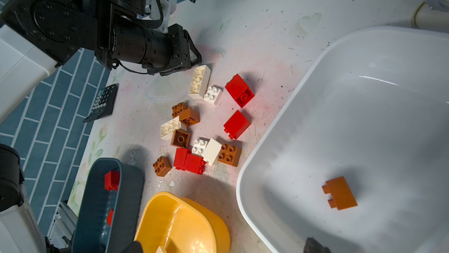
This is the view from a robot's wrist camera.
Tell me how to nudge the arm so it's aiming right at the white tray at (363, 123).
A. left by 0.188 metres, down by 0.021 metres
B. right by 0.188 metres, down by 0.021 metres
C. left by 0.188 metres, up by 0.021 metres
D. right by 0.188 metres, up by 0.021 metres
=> D
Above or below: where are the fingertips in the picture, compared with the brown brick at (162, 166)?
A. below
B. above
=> A
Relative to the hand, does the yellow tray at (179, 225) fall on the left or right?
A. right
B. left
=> B
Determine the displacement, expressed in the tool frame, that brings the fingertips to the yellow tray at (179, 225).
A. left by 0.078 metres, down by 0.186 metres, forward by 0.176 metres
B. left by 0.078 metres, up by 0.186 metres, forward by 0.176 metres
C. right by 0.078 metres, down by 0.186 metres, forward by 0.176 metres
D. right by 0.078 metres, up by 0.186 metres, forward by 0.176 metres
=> A
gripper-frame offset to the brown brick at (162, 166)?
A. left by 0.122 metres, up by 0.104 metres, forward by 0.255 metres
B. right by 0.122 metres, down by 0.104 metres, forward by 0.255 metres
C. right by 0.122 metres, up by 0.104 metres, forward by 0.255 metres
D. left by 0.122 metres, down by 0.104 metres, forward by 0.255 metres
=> D
